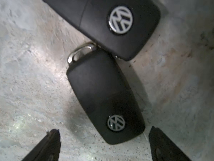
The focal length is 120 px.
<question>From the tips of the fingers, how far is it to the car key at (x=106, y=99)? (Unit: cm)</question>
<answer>4.2cm.</answer>
